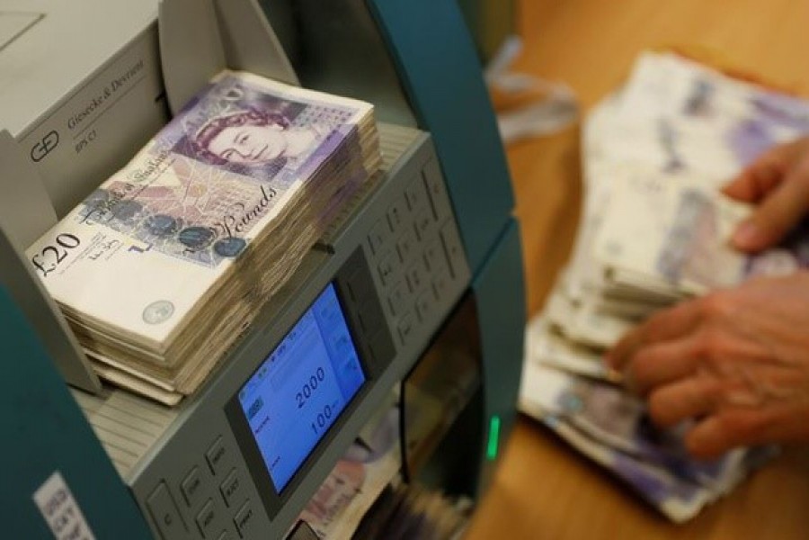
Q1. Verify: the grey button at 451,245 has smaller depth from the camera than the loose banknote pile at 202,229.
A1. no

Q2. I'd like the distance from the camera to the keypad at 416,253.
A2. That's 666 mm.

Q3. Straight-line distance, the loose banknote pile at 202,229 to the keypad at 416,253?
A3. It's about 125 mm.

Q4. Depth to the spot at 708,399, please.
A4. About 845 mm.

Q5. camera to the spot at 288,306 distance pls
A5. 589 mm or so.

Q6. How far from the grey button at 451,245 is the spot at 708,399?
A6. Best guess: 231 mm.

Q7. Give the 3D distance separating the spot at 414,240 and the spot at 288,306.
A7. approx 95 mm

